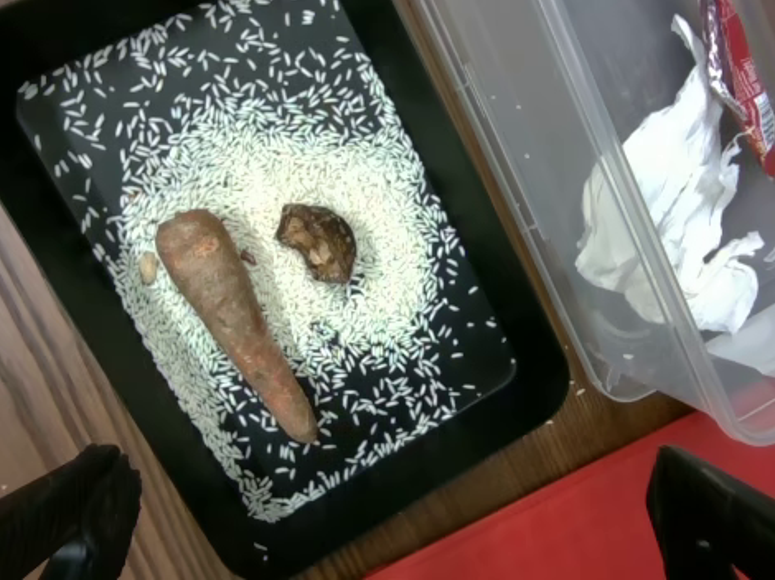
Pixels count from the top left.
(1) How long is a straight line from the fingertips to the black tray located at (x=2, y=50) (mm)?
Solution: 251
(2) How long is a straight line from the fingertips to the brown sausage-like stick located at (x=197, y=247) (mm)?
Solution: 169
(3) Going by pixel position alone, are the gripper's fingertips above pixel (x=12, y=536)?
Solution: yes
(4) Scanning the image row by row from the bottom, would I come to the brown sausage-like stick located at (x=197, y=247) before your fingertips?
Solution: no
